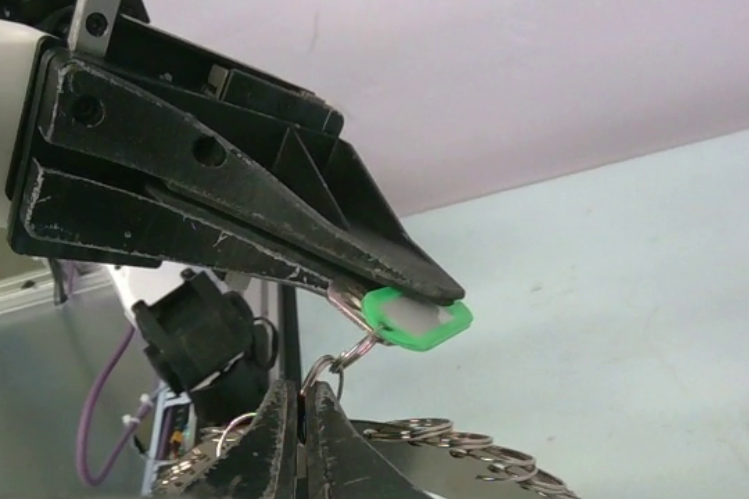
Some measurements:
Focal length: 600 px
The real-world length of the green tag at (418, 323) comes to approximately 29 mm.
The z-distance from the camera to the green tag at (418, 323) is 162 mm.
